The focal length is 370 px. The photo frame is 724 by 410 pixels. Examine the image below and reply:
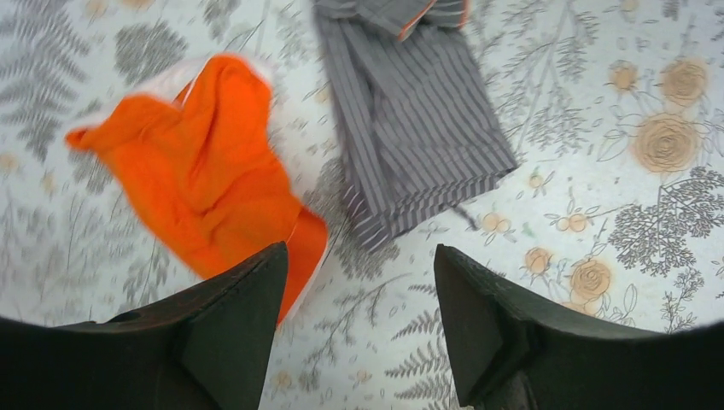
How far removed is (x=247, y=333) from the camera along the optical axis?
102 mm

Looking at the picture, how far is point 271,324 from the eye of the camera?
130 millimetres

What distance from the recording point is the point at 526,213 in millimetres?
265

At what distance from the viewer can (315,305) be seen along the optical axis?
0.954 feet

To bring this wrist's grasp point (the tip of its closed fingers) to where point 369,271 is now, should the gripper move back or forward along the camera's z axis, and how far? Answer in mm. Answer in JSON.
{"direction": "forward", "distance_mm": 134}

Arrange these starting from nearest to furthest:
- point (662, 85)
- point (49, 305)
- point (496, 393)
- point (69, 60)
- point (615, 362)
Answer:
point (615, 362) < point (496, 393) < point (662, 85) < point (69, 60) < point (49, 305)

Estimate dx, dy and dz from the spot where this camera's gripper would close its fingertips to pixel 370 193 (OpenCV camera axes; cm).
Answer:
(0.8, -3.0, 12.9)

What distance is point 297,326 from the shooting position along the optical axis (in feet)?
0.965

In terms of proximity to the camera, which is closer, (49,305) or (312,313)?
(312,313)

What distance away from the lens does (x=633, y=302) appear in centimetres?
26.1

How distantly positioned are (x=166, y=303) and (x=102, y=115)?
292 millimetres

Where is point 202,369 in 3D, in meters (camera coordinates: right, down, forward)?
(-0.033, 0.033, 0.075)

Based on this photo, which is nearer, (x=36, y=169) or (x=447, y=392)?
(x=447, y=392)

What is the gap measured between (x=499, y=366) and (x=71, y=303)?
376mm

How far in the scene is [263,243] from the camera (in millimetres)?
254

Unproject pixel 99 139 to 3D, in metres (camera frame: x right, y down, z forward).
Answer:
(-0.203, -0.053, 0.279)

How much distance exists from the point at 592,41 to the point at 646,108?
6.0 cm

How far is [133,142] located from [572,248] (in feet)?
1.105

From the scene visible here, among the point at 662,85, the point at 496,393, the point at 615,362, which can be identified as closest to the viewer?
the point at 615,362

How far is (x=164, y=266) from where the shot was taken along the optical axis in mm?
304

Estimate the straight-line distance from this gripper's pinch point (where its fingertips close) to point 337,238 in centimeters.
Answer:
13.6

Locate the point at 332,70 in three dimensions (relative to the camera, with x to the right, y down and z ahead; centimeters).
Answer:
(-2.3, -10.4, 27.4)

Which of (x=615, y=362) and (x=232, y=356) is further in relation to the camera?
(x=232, y=356)

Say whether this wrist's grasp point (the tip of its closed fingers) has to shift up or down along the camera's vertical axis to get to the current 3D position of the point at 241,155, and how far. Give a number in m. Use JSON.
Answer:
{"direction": "up", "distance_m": 0.057}

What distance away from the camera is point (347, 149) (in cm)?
27.8

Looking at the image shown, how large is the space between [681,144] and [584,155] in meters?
0.063

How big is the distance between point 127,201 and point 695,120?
0.429 meters
